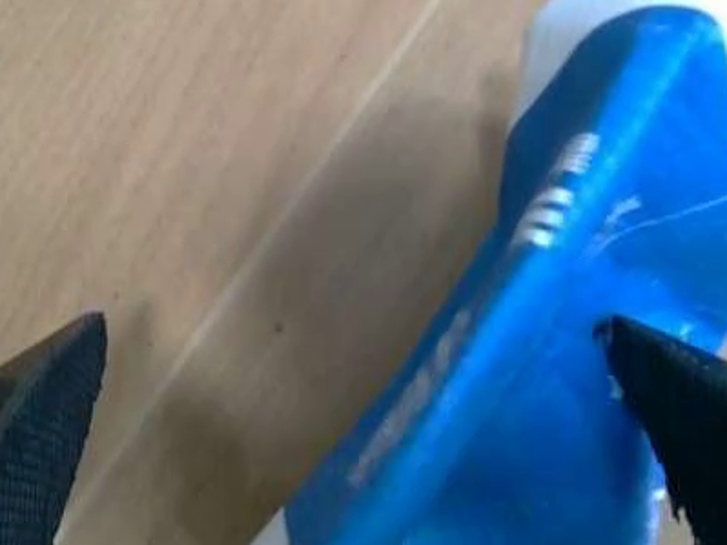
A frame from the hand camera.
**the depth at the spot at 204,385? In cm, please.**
14.2 cm

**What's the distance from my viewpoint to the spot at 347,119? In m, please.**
0.161 m

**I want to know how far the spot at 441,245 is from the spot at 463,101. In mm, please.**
32 mm

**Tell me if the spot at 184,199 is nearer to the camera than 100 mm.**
no

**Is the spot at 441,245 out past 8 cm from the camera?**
yes

